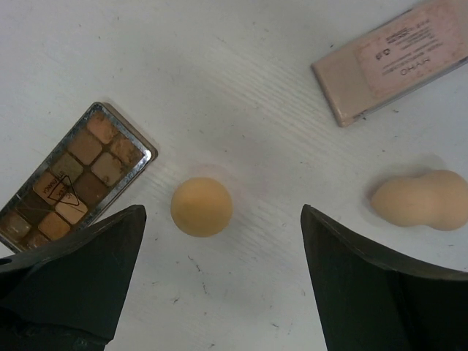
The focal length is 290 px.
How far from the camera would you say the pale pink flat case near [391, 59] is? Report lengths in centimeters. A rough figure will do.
Looks like 18 centimeters.
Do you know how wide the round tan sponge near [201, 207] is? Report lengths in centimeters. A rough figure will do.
Around 4 centimeters across.
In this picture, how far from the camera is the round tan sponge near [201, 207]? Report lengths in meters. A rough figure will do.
Depth: 0.18 meters.
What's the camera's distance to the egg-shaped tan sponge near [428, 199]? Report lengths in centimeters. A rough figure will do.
Maybe 18 centimeters.
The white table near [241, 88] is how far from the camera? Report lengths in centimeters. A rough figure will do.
Depth: 19 centimeters.
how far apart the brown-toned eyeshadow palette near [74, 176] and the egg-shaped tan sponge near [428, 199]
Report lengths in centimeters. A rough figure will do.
Looks like 23 centimeters.
